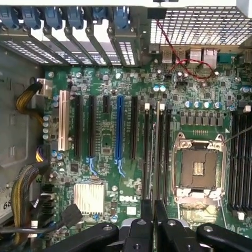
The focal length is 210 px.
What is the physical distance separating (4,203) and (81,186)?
9.5 centimetres

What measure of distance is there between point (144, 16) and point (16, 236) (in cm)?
27.8

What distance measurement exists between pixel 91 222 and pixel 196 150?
191 millimetres

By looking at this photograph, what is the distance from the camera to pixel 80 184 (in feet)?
1.001

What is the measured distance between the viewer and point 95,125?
1.003 feet

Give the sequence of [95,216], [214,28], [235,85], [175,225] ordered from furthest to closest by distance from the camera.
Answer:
[95,216] > [235,85] > [214,28] > [175,225]

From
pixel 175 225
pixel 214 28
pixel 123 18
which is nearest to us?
pixel 175 225

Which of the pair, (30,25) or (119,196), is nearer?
(30,25)

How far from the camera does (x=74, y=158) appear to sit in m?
0.313

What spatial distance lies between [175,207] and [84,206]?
0.133 metres

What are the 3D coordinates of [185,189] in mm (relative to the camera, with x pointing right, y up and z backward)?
(87, -93, -294)

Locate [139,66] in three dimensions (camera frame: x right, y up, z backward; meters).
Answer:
(0.020, 0.085, -0.295)

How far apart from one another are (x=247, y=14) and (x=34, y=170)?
257mm

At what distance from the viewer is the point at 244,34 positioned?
21.8 cm

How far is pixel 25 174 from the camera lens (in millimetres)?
237

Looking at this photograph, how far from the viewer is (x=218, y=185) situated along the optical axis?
29.1 centimetres

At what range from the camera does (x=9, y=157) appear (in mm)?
254

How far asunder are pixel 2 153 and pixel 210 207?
0.931 feet

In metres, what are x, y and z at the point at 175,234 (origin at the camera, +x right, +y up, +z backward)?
(0.021, -0.047, -0.088)

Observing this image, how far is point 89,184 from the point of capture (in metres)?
0.306

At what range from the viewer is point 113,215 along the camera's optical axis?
0.308 metres

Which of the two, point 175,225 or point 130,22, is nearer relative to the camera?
point 175,225
